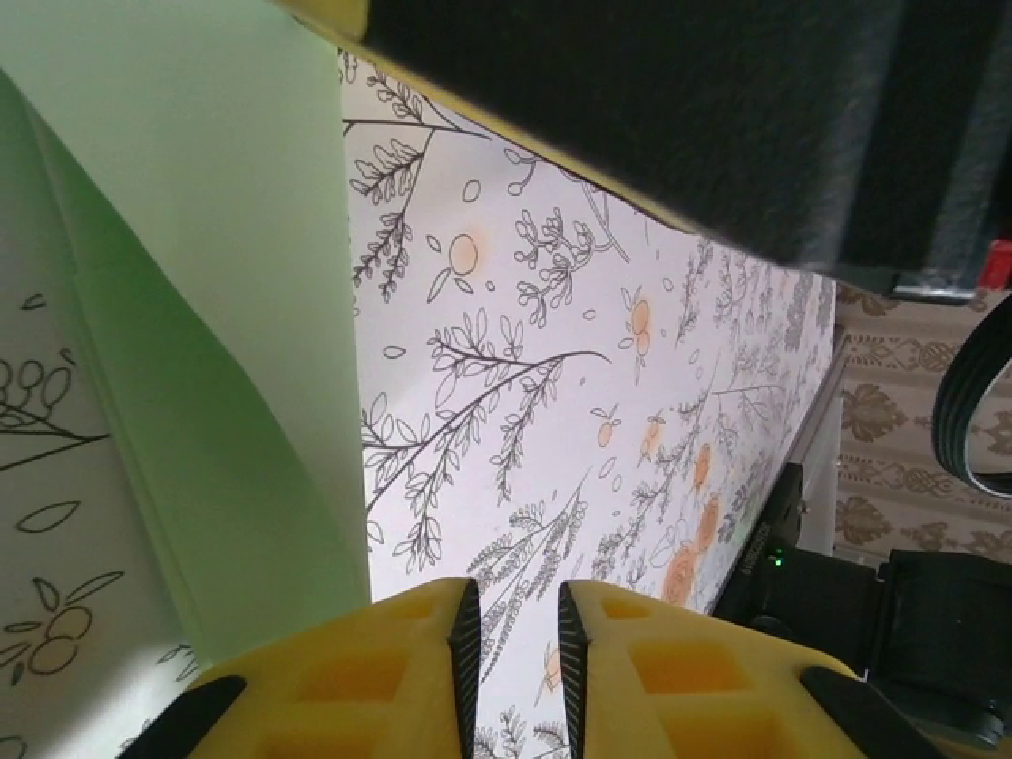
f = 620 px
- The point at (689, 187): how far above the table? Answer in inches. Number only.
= 2.9
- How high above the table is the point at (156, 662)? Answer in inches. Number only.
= 0.0
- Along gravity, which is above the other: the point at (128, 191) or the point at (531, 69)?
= point at (531, 69)
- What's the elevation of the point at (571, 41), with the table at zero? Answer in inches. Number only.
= 2.7
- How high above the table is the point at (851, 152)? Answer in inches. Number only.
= 3.2
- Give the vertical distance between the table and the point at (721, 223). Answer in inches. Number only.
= 3.0
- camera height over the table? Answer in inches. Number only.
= 3.6
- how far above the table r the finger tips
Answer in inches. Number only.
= 1.6
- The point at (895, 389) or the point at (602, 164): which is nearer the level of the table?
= point at (895, 389)
